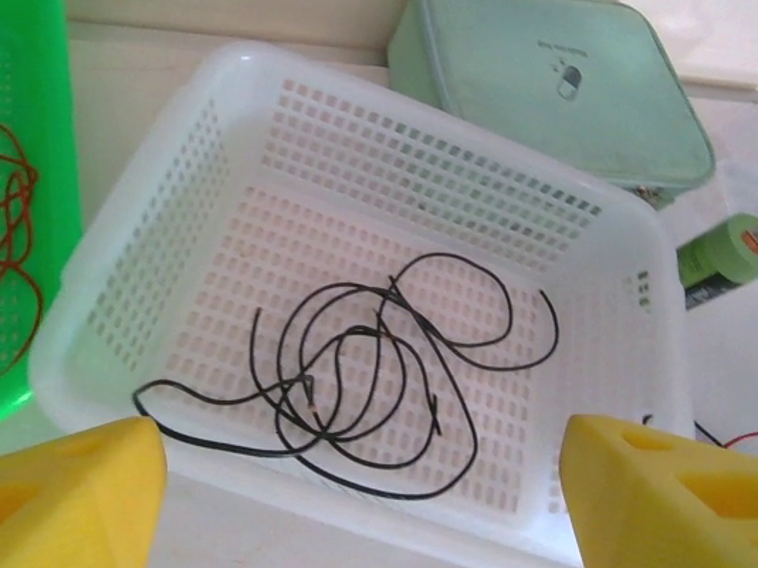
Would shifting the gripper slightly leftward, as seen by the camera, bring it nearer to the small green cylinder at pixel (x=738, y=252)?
no
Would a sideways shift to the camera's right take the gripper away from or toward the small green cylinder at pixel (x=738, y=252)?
toward
